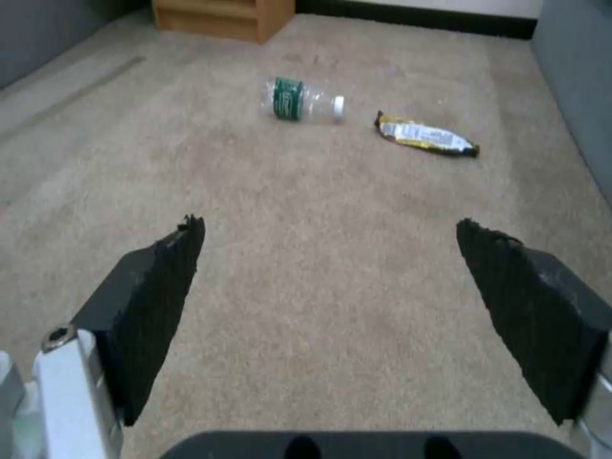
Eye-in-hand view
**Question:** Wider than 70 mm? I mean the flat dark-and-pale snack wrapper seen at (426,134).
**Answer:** No.

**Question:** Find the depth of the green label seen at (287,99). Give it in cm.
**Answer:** 64.3 cm.

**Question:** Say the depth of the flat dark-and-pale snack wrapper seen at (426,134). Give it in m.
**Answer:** 0.604 m.

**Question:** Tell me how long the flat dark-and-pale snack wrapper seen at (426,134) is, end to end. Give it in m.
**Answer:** 0.199 m.

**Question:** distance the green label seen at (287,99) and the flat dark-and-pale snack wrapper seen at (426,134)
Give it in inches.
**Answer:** 11.1 in.

